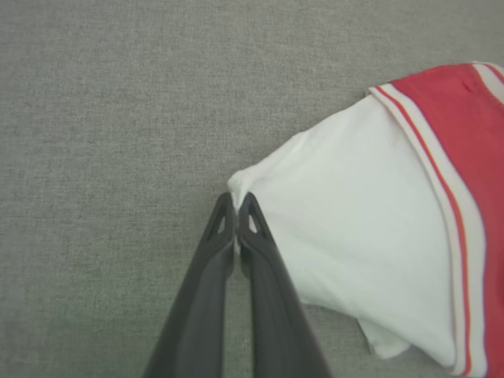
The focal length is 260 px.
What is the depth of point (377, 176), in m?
0.147
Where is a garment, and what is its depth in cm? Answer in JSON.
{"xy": [421, 240], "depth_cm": 14.1}
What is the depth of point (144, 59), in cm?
15.0
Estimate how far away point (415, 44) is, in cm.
17.6
